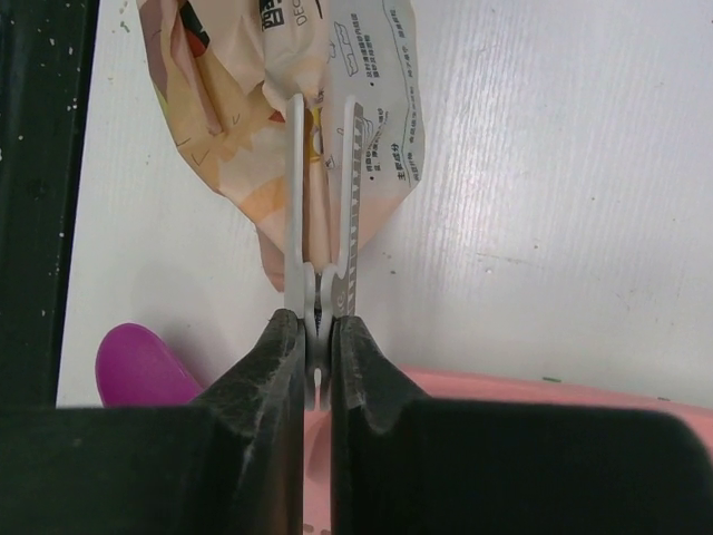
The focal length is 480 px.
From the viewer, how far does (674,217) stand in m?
0.284

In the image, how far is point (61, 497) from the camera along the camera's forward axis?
2.9cm

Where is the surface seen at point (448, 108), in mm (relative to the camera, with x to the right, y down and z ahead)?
(54, -95, 289)

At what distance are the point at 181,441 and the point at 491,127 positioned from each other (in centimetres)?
28.6

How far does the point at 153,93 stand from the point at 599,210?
0.287 metres

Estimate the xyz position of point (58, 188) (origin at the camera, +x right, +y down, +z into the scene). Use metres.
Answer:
(-0.206, -0.054, 0.317)

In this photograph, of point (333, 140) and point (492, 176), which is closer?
point (333, 140)

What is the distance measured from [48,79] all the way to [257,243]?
183 millimetres

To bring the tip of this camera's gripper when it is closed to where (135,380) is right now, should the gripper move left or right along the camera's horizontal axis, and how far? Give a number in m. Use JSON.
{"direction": "left", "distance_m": 0.117}

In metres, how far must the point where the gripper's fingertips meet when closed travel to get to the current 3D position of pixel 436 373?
0.096

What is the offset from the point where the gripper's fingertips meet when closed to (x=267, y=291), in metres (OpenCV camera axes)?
(-0.046, -0.002, 0.161)

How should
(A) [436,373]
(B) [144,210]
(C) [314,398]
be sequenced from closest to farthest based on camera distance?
(C) [314,398] < (A) [436,373] < (B) [144,210]

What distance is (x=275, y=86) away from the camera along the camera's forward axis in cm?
16.2

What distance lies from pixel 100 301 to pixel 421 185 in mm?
230

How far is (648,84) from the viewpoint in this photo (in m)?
0.279

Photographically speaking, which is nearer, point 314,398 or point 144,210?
point 314,398

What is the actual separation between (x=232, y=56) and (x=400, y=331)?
0.184 metres

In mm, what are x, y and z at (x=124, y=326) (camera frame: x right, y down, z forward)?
(-133, 34, 267)

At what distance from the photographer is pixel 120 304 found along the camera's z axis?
320 mm

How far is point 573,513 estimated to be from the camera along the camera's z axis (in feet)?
0.100

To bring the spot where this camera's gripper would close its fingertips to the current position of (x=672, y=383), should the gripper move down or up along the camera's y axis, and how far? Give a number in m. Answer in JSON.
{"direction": "down", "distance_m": 0.051}

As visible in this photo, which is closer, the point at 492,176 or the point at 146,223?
the point at 492,176

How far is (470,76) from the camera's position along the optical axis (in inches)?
11.28

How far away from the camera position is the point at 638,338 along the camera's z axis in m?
0.291

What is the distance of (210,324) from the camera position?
12.40 inches

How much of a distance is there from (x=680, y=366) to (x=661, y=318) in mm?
30

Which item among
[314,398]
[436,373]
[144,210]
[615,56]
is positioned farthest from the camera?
[144,210]
